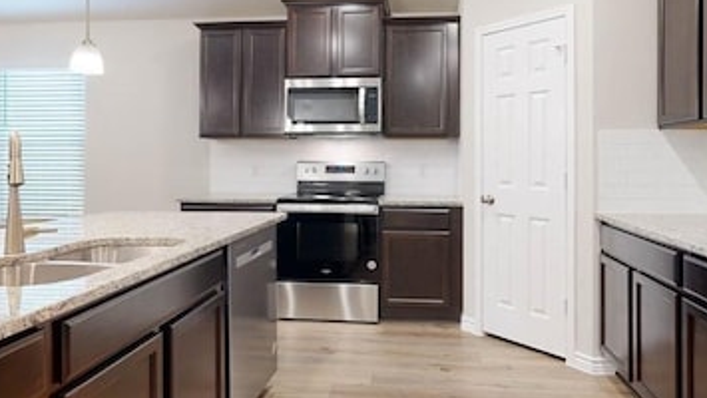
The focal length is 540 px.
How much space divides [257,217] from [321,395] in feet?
3.21

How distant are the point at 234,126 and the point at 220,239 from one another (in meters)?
2.60

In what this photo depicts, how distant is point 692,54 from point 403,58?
7.09 feet

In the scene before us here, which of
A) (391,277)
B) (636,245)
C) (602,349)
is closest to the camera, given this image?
(636,245)

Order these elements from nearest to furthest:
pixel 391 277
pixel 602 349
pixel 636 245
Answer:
pixel 636 245 < pixel 602 349 < pixel 391 277

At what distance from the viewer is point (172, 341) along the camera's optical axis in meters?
1.84

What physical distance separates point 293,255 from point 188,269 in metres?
2.24

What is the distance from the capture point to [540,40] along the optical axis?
322 centimetres

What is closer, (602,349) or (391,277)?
(602,349)

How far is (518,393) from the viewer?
288 centimetres

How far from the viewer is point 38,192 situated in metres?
5.44

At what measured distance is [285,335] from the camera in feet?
12.7

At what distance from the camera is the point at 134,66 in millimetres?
5153

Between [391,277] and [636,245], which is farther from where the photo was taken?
[391,277]

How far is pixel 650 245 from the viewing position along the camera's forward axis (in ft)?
7.65

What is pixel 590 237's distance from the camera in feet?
10.0

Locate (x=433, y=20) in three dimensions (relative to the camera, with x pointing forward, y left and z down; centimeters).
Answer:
(415, -63, -141)

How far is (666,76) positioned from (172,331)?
8.84ft

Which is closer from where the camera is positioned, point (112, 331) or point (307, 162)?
point (112, 331)

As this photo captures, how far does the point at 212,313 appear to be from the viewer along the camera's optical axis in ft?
7.11

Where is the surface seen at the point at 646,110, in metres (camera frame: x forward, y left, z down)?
(2.96, -1.65, -0.50)

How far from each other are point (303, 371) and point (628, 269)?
185 cm

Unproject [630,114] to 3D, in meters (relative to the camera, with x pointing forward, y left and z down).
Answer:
(2.97, -1.57, -0.48)
